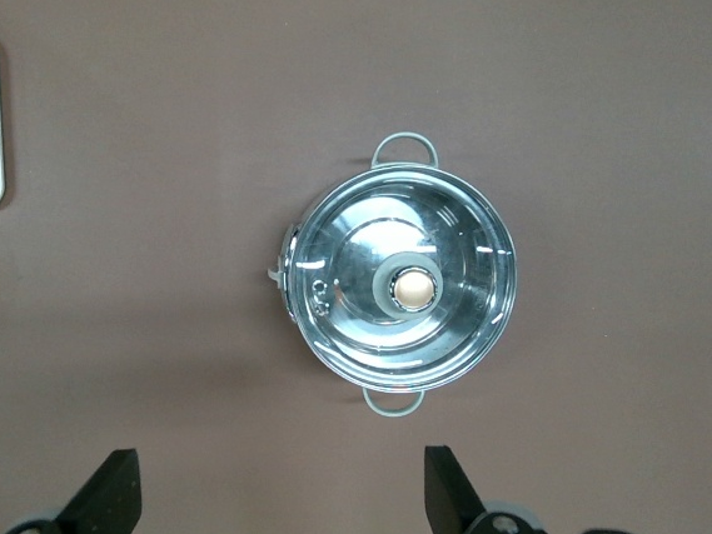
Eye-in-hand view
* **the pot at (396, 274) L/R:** right
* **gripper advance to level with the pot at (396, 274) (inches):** 12.0
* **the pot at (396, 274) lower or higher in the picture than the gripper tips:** higher
